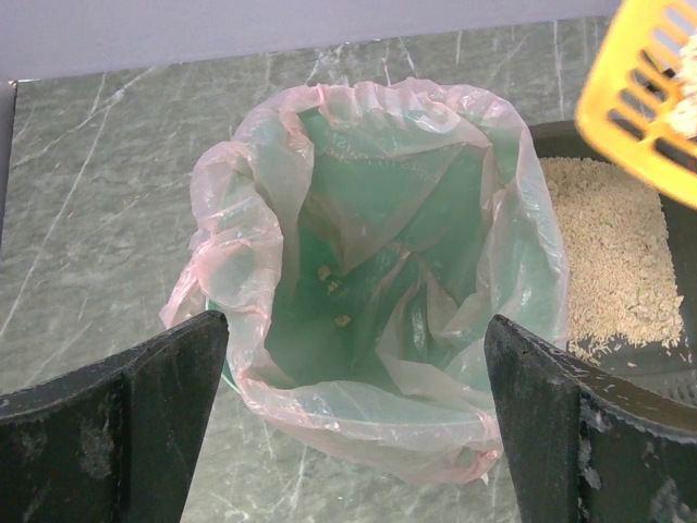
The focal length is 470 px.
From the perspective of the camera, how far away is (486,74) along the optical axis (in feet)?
2.17

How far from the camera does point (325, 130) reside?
0.33 m

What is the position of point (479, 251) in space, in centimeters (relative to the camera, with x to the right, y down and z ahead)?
(10.4, -0.8, 36.8)

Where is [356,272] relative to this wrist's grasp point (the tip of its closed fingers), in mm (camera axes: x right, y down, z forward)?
(7, -7, 332)

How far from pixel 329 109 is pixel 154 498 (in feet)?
0.87

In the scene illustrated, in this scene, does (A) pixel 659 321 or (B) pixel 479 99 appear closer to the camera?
(B) pixel 479 99

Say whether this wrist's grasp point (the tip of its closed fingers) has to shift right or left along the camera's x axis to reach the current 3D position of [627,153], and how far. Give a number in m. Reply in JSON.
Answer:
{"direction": "right", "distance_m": 0.107}

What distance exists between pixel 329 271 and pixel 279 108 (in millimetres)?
211

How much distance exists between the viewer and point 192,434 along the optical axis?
12.3 centimetres

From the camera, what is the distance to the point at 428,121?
311 millimetres

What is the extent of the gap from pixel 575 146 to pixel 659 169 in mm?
435

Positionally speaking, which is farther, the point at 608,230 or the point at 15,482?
the point at 608,230

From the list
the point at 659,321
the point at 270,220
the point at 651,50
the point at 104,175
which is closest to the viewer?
the point at 651,50

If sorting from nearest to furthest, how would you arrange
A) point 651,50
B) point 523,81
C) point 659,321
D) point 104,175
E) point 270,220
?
point 651,50 → point 270,220 → point 659,321 → point 104,175 → point 523,81

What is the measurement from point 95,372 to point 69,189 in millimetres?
595

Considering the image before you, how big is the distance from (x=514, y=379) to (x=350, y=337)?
360mm

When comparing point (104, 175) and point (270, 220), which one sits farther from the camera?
point (104, 175)

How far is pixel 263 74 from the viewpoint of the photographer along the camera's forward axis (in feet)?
2.17

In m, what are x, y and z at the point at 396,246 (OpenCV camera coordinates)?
(0.046, -0.014, 0.442)

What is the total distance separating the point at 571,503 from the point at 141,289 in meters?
0.55

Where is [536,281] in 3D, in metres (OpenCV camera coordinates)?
(0.118, 0.013, 0.288)

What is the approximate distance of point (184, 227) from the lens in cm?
58.0

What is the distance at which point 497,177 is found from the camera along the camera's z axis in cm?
32.1

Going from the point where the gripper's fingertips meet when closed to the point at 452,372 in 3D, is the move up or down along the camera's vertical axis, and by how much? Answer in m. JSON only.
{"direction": "down", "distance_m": 0.060}

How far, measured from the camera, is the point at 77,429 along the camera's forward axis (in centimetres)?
7.6

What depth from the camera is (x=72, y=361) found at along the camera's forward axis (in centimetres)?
52.4

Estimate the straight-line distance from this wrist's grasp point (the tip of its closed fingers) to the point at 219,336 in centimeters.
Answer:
4.1
